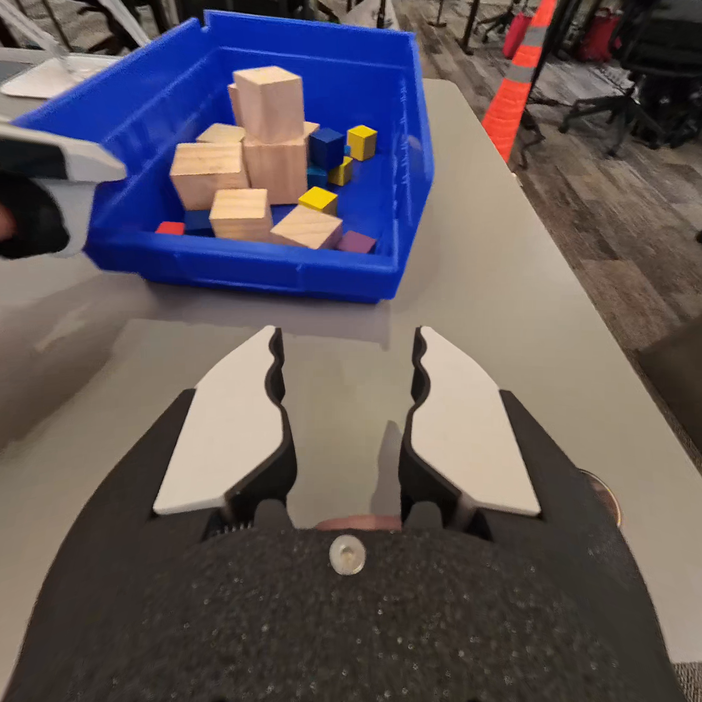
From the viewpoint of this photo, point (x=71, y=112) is 17.3cm away.
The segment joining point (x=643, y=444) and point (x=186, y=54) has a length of 46.9cm.
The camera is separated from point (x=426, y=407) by 8.4cm.
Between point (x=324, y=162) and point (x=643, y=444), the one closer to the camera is point (x=643, y=444).
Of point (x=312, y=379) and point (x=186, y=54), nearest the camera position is point (x=312, y=379).
